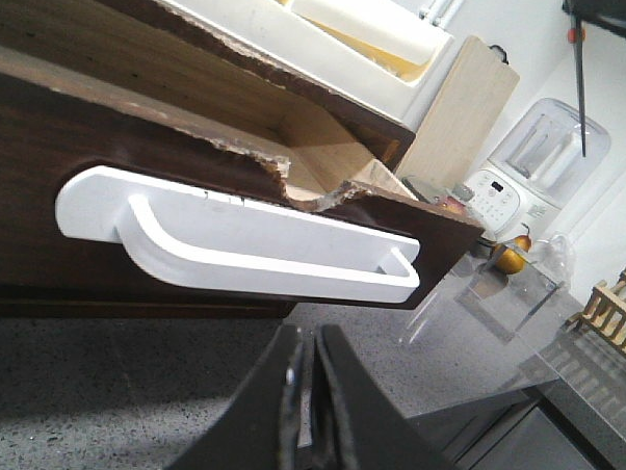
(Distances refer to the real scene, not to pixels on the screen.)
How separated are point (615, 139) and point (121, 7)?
1.395 metres

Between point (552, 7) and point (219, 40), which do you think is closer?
point (219, 40)

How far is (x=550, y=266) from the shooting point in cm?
130.9

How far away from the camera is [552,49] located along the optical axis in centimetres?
136.0

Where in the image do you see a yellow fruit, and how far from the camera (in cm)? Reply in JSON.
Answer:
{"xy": [512, 261], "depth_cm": 107.3}

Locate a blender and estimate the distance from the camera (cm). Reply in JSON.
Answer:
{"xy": [545, 154], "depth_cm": 121.5}

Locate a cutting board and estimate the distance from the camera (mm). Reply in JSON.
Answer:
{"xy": [463, 112], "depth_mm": 1250}

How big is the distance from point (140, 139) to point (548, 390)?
76.9 cm

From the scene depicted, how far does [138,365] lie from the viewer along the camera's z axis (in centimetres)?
35.0

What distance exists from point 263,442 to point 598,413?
81.9 cm

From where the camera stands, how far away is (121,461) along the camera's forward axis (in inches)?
11.43

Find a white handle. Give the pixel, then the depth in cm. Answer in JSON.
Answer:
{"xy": [239, 242], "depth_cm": 22.4}

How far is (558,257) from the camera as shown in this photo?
4.301 ft

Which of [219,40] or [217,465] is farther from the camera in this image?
[219,40]

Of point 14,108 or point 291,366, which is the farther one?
point 14,108

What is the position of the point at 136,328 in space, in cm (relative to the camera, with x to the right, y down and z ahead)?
(-12.8, 6.7, 37.7)

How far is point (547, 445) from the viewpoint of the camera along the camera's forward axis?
31.35 inches

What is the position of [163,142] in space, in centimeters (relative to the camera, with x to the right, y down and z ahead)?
(-5.2, -3.2, 17.9)

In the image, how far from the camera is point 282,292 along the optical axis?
8.29 inches

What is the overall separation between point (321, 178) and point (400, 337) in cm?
24.2

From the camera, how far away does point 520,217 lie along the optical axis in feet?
3.872
